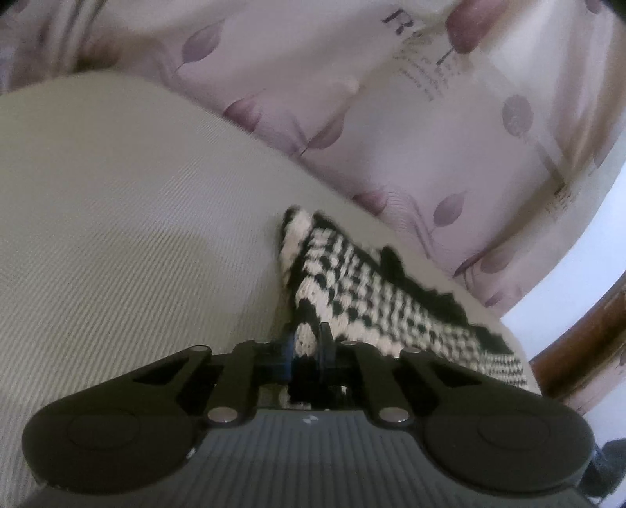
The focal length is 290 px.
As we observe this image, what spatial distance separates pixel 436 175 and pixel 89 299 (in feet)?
1.57

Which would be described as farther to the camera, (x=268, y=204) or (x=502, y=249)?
(x=502, y=249)

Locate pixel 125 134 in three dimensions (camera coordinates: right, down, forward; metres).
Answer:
(-0.189, -0.127, 0.225)

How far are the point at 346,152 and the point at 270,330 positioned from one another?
0.31 metres

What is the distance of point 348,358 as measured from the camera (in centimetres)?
9.8

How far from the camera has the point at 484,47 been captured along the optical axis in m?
0.26

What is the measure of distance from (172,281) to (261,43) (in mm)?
337

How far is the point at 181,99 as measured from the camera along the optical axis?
0.35 meters

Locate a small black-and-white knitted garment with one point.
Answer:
(360, 285)

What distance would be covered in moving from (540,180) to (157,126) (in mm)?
642

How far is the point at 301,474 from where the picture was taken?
4.2 centimetres

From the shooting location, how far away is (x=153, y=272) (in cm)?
15.7

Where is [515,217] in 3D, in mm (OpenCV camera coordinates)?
(413, -87, 480)

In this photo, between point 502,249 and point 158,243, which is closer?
point 158,243

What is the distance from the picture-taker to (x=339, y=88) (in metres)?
0.34

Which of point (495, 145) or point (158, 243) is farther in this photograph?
point (495, 145)

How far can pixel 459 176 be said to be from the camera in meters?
0.43

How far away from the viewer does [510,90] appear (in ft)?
1.02
